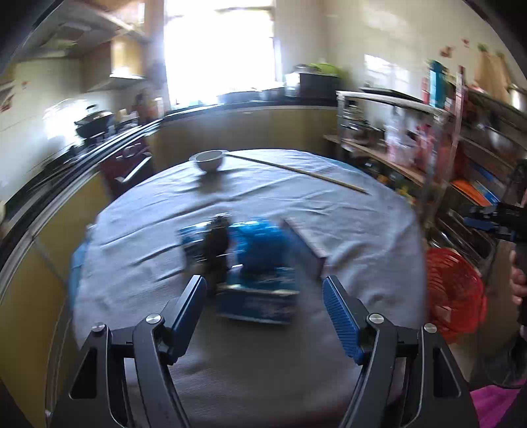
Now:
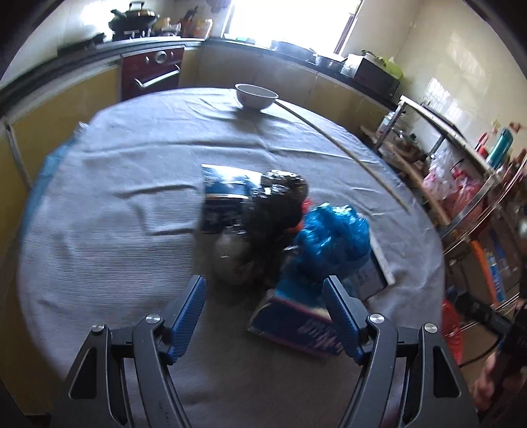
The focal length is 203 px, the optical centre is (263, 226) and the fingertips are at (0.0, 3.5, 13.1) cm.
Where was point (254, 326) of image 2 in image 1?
[222, 312]
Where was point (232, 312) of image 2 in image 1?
[211, 310]
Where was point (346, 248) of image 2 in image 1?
[256, 243]
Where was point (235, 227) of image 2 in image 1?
[198, 258]
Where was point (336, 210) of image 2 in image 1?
[248, 223]
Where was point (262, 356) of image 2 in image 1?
[236, 333]
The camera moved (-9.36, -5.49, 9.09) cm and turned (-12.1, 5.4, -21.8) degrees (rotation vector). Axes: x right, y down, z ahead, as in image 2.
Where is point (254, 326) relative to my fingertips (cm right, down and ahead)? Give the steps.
Match in image 1: (222, 312)
Lens distortion: small
Corrected for the turn = (222, 312) rotated by (12.1, -5.4, 21.8) degrees = (184, 244)
Parallax in y = 244 − 326 = -82 px
Pixels from centre = 244 − 226 = 18 px
Depth = (focal length × move down − pixels from centre × move ahead) ÷ parallax = (203 × (-5.49) − 18 × 9.09) ÷ (-82) = (-1114.47 − 163.62) ÷ (-82) = -1278.09 ÷ (-82) = 15.6 cm
Right of the camera ≈ -0.8 cm
Down from the camera ≈ 8.5 cm
From the fingertips = (right, down, depth) − fingertips = (-0.8, 8.5, 15.6) − (0.0, 3.5, 13.1) = (-0.8, 5.0, 2.5) cm
Between the fingers? no
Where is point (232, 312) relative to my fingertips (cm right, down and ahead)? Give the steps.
Match in image 1: (211, 310)
Lens distortion: small
Corrected for the turn = (211, 310) rotated by (12.1, -5.4, 21.8) degrees = (174, 238)
Parallax in y = 238 − 312 = -74 px
Pixels from centre = 238 − 226 = 12 px
Depth = (focal length × move down − pixels from centre × move ahead) ÷ parallax = (203 × (-5.49) − 12 × 9.09) ÷ (-74) = (-1114.47 − 109.08) ÷ (-74) = -1223.55 ÷ (-74) = 16.5 cm
Right of the camera ≈ -2.7 cm
Down from the camera ≈ 7.6 cm
From the fingertips = (right, down, depth) − fingertips = (-2.7, 7.6, 16.5) − (0.0, 3.5, 13.1) = (-2.7, 4.1, 3.4) cm
Between the fingers? no
